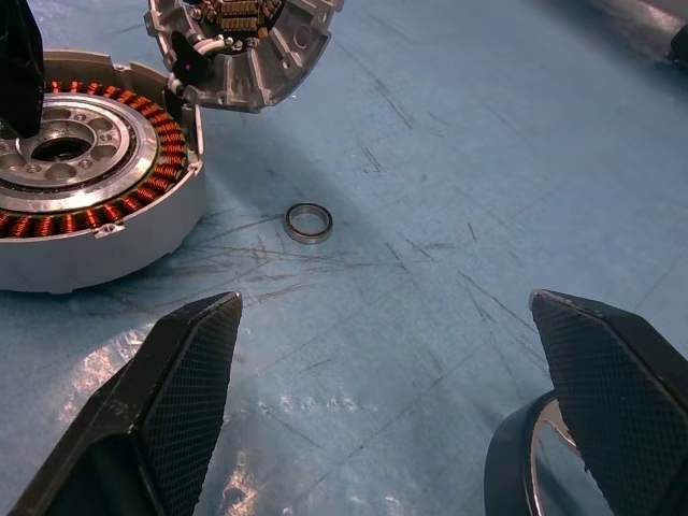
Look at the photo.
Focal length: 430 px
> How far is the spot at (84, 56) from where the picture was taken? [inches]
6.5
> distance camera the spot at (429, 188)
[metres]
0.214
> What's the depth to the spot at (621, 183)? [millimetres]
257
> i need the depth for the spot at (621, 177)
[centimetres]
26.1
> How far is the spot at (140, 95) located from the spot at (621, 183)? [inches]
10.6
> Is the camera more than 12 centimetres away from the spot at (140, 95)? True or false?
True.
